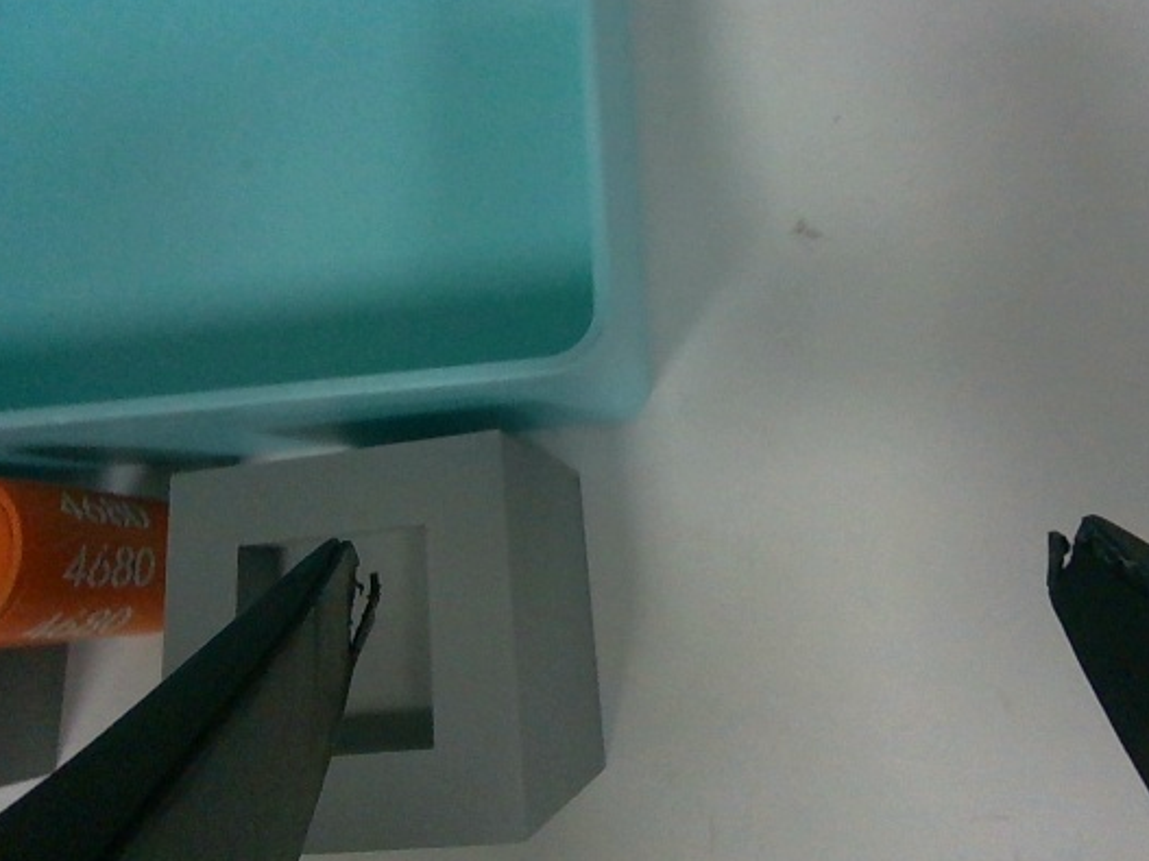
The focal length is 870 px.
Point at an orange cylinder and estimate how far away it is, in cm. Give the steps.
Position in the image: (14, 561)
Edge pixels: (35, 484), (35, 641)
Size in the image = 641 − 484 = 157 px
Real size ≈ 4.3 cm
Distance = focal length × real size / size in the image = 870 × 4.3 / 157 = 23.8 cm
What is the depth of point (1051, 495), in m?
0.253
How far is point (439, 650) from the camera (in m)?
0.195
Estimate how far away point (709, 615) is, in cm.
26.4
